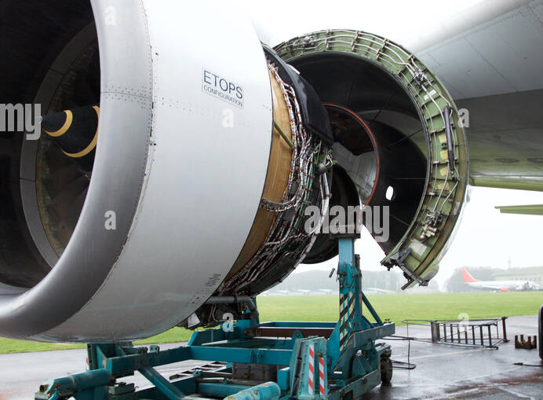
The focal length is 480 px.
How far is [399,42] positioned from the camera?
14.4ft

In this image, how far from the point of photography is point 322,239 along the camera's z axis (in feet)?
15.1

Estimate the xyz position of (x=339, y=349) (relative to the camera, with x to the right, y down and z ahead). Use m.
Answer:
(0.63, 1.37, 4.24)

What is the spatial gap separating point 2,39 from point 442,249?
318cm

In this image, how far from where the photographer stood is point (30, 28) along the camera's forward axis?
3.25 meters

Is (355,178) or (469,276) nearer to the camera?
(355,178)

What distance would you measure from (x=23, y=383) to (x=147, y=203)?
7248mm

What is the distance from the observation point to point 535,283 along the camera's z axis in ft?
231

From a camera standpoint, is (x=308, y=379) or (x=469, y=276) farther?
(x=469, y=276)

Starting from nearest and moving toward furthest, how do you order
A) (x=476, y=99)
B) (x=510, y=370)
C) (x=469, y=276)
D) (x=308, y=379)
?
(x=308, y=379)
(x=476, y=99)
(x=510, y=370)
(x=469, y=276)

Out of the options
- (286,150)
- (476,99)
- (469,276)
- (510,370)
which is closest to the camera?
(286,150)

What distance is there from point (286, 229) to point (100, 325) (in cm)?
140

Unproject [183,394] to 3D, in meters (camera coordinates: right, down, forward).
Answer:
(-0.79, 1.79, 4.37)

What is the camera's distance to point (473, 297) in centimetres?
5024

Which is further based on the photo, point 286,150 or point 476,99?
point 476,99

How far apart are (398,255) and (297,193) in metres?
1.06

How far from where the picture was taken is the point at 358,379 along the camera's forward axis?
186 inches

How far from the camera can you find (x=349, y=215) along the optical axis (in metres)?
4.79

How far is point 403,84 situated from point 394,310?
26592mm

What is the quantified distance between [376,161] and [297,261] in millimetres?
1444

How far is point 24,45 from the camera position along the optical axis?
3.31m

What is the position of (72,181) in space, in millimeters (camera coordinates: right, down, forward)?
(-1298, -102, 3509)

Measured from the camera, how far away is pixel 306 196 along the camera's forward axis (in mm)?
3402
